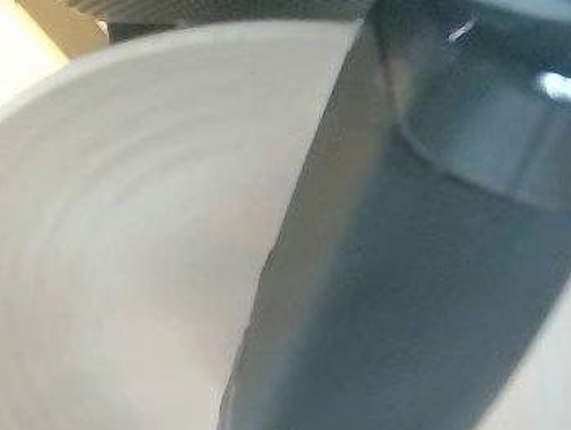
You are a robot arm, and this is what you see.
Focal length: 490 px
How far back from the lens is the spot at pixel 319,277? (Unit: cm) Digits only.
5.9
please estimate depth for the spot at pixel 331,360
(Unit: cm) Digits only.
6.2
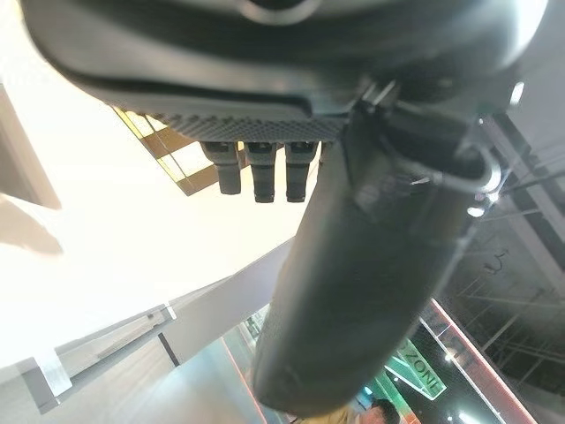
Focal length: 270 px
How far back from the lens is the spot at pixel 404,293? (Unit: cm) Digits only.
6.2
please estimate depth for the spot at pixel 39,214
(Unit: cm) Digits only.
16.2
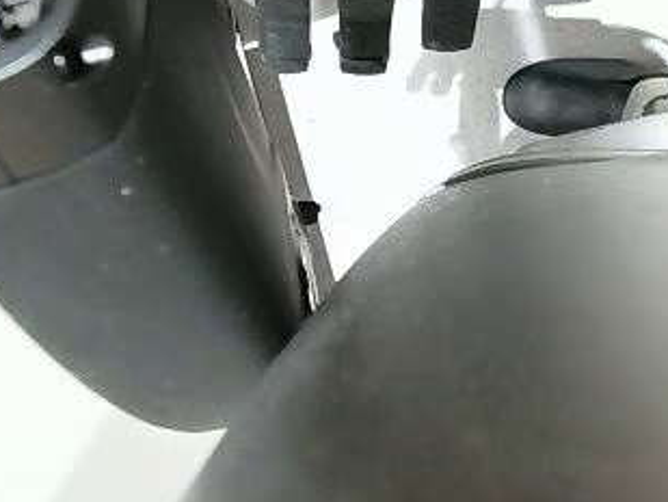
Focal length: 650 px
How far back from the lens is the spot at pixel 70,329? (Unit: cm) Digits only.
7.0
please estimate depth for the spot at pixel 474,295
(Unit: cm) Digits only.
9.1
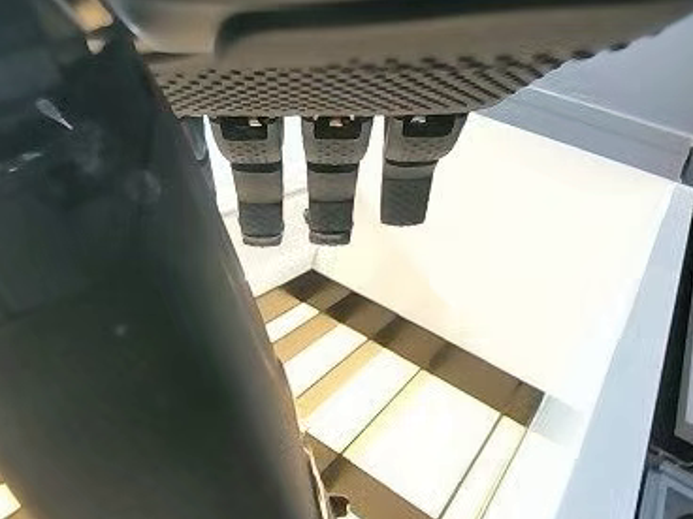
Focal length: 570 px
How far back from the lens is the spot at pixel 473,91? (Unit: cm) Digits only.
9.0
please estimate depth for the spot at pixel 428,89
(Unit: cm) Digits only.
8.9
